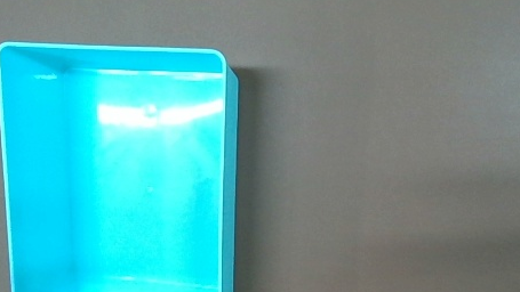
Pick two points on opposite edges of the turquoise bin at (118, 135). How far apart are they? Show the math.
True span: about 24.5 cm
Opposite edges: (6, 193), (233, 199)
Apparent span = sqrt((233 - 6)^2 + (199 - 193)^2) = 227 px
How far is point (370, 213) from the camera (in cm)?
55.7
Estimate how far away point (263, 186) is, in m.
0.560
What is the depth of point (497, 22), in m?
0.517
